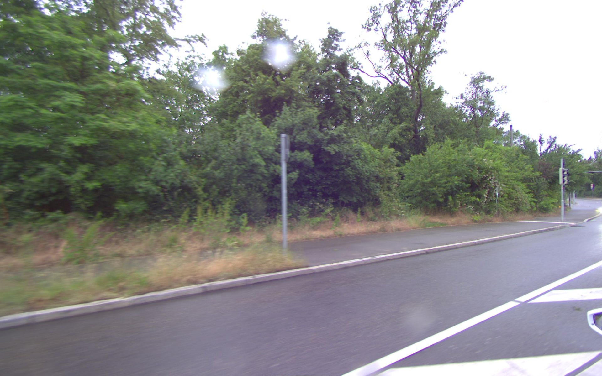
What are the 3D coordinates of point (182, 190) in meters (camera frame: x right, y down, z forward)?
(-4.32, -0.01, 11.02)

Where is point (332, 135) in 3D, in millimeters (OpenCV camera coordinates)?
(1265, -2266, 13174)

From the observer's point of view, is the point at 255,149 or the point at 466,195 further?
the point at 466,195

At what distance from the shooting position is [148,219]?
10.4 m

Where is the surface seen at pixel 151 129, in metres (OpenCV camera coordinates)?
(-4.94, -1.89, 10.05)

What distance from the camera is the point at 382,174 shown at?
16867 mm

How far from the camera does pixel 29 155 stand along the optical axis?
1139 cm

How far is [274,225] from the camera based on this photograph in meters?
11.8

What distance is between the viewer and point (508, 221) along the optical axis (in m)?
16.8

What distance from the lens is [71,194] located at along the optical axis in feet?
31.0

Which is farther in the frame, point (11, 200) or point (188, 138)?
point (188, 138)

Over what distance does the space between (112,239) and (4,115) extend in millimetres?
4996

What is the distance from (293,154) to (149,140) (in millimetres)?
5448

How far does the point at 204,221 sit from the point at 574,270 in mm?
9625

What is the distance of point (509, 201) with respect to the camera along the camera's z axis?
70.8 ft

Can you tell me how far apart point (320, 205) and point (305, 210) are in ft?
2.67

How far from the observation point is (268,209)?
594 inches

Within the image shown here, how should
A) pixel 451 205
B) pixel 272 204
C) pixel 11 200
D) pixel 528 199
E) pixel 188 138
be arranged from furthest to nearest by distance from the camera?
pixel 528 199 → pixel 451 205 → pixel 272 204 → pixel 188 138 → pixel 11 200

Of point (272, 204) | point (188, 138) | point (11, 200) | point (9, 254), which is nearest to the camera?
point (9, 254)

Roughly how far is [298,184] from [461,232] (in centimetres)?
704

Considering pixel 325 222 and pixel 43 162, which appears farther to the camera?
pixel 325 222

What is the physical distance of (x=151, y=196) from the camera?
33.4 feet

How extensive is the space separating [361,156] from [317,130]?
256 centimetres
